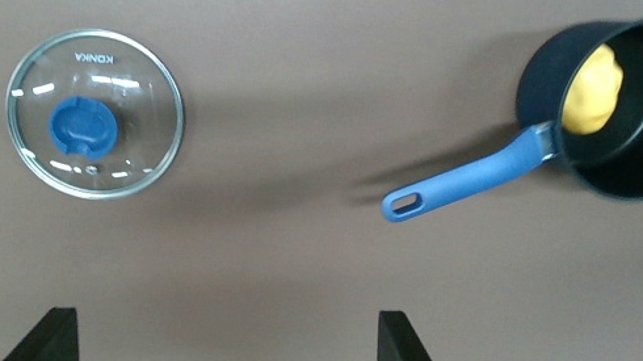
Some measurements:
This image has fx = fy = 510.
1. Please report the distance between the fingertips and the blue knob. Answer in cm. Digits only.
33.3
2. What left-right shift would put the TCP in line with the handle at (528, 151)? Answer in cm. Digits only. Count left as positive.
-24.8
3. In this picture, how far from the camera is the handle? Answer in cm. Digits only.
45.3
